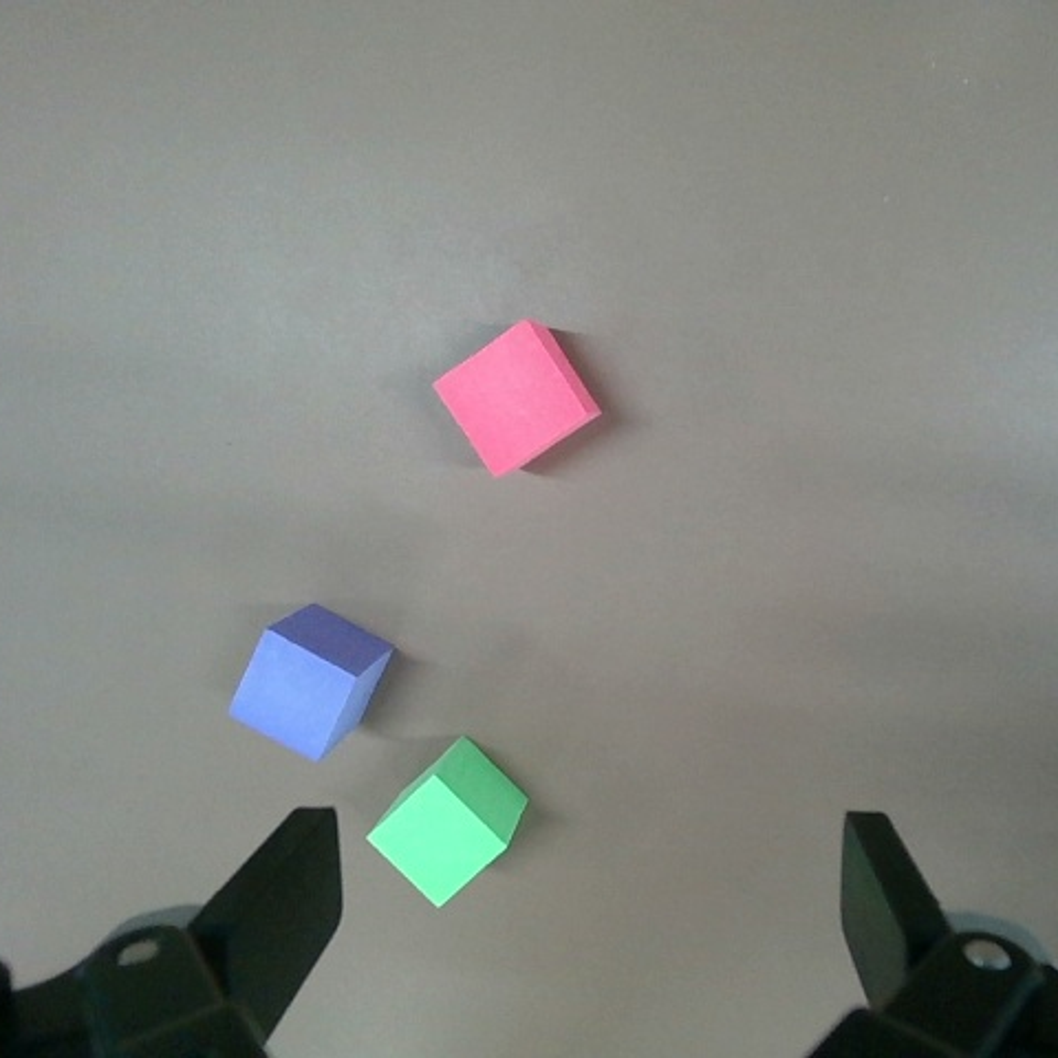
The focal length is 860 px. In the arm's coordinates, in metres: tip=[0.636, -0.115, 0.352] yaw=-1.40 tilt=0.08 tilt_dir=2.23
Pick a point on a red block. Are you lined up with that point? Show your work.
Red block: pixel (516, 397)
Where the gripper would land: (667, 567)
Error right in the image ≈ -0.074 m
Error up in the image ≈ 0.101 m
Image right, in the arm's axes = (cos(yaw), sin(yaw)) = (cos(-1.40), sin(-1.40)) = (0.170, -0.985)
Image up, in the arm's axes = (-sin(yaw), cos(yaw)) = (0.985, 0.170)
Move = error right × image right + error up × image up = -0.074 × (0.170, -0.985) + 0.101 × (0.985, 0.170) = (0.087, 0.090) m
New position = tip + move = (0.636, -0.115) + (0.087, 0.090) = (0.723, -0.025) m
Distance to move = √(0.087² + 0.090²) = 0.125 m
Lined up (within 0.02 m)? 0.125 ≥ 0.02, so no
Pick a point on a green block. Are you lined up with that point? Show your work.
Green block: pixel (444, 823)
Where the gripper would land: (667, 567)
Error right in the image ≈ -0.129 m
Error up in the image ≈ -0.139 m
Image right, in the arm's axes = (cos(yaw), sin(yaw)) = (cos(-1.40), sin(-1.40)) = (0.170, -0.985)
Image up, in the arm's axes = (-sin(yaw), cos(yaw)) = (0.985, 0.170)
Move = error right × image right + error up × image up = -0.129 × (0.170, -0.985) + (-0.139) × (0.985, 0.170) = (-0.159, 0.103) m
New position = tip + move = (0.636, -0.115) + (-0.159, 0.103) = (0.477, -0.012) m
Distance to move = √((-0.159)² + 0.103²) = 0.189 m
Lined up (within 0.02 m)? 0.189 ≥ 0.02, so no
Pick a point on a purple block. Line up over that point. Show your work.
Purple block: pixel (309, 684)
Where the gripper would land: (667, 567)
Error right in the image ≈ -0.201 m
Error up in the image ≈ -0.056 m
Image right, in the arm's axes = (cos(yaw), sin(yaw)) = (cos(-1.40), sin(-1.40)) = (0.170, -0.985)
Image up, in the arm's axes = (-sin(yaw), cos(yaw)) = (0.985, 0.170)
Move = error right × image right + error up × image up = -0.201 × (0.170, -0.985) + (-0.056) × (0.985, 0.170) = (-0.089, 0.188) m
New position = tip + move = (0.636, -0.115) + (-0.089, 0.188) = (0.547, 0.073) m
Distance to move = √((-0.089)² + 0.188²) = 0.208 m
Lined up to begin with (within 0.02 m)? 0.208 ≥ 0.02, so no
